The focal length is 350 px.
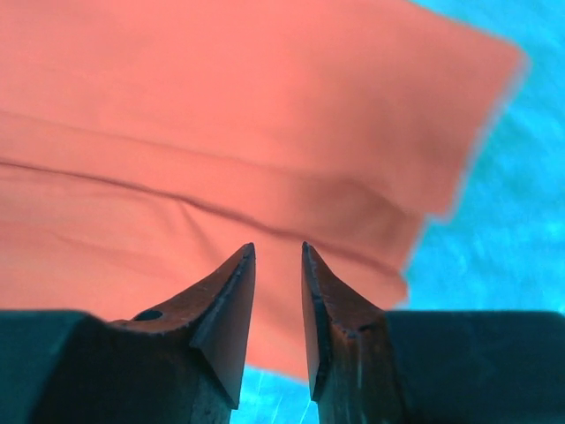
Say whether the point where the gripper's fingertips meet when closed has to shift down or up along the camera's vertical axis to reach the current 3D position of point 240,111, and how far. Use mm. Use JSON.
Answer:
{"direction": "up", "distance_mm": 69}

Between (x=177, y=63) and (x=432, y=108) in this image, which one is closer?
(x=177, y=63)

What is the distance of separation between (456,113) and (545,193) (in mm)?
84

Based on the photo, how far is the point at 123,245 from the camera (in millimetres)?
200

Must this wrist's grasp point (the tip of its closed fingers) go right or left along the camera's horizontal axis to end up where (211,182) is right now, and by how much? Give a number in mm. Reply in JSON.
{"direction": "left", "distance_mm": 37}

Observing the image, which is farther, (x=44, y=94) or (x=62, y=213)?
(x=62, y=213)

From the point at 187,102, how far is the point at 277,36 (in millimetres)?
55

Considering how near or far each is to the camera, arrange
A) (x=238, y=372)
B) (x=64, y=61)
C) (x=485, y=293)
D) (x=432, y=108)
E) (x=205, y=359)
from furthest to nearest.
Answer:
(x=485, y=293) → (x=432, y=108) → (x=64, y=61) → (x=238, y=372) → (x=205, y=359)

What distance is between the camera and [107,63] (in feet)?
0.534

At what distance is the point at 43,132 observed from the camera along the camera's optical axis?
0.171 m

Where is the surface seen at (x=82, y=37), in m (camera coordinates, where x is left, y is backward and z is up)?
(0.095, -0.158, 0.079)

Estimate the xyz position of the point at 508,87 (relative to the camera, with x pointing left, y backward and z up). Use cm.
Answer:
(-11.9, -18.6, 6.7)

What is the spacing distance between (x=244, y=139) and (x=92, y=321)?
6.09 inches

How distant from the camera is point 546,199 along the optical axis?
0.216 metres

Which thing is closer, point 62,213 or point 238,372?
point 238,372

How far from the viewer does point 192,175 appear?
188 millimetres

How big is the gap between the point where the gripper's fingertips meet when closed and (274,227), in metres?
0.056

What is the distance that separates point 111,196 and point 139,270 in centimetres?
4.8

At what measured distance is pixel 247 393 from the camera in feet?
0.840

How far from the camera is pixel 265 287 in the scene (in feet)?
0.724

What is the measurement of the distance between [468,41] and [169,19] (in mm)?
147

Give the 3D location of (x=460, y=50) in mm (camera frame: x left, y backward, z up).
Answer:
(-87, -176, 81)

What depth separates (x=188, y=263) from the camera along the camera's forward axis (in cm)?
20.9

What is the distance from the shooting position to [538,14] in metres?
0.173

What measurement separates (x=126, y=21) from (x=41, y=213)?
0.111m

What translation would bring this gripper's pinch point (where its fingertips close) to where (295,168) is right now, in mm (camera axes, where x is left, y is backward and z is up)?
(-9, -43, 42)

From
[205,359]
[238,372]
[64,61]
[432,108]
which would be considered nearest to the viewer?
[205,359]
